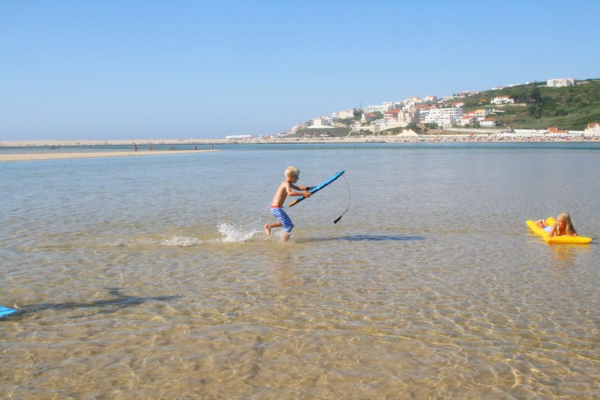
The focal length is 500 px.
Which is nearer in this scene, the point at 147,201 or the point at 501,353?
the point at 501,353

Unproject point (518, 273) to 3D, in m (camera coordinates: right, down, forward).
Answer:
(3.89, 1.31, 8.88)

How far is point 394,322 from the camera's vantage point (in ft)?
21.2

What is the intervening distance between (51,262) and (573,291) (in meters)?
9.18

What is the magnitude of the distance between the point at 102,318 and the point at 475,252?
7421 mm

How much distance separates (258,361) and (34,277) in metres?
5.04

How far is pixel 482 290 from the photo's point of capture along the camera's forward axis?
307 inches

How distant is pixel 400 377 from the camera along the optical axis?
5039 millimetres

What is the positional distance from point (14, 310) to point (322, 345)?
13.9ft

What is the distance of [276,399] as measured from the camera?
465cm

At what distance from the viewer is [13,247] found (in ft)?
35.0

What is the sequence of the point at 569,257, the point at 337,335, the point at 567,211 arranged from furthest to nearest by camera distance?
the point at 567,211 > the point at 569,257 > the point at 337,335

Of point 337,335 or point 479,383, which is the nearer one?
point 479,383

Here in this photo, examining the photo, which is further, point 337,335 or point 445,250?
point 445,250

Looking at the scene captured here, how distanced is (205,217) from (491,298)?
9429 mm

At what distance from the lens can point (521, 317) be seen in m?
6.66

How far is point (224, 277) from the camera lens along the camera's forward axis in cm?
856

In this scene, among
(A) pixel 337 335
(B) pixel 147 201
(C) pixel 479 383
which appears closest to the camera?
(C) pixel 479 383

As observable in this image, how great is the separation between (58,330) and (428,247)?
24.4 ft

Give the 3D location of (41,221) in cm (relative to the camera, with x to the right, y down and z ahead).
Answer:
(-723, 61, 1391)

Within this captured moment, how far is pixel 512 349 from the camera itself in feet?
18.5

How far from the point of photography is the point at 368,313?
678 centimetres

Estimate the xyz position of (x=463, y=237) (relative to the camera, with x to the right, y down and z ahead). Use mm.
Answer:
(3914, 896, 11898)
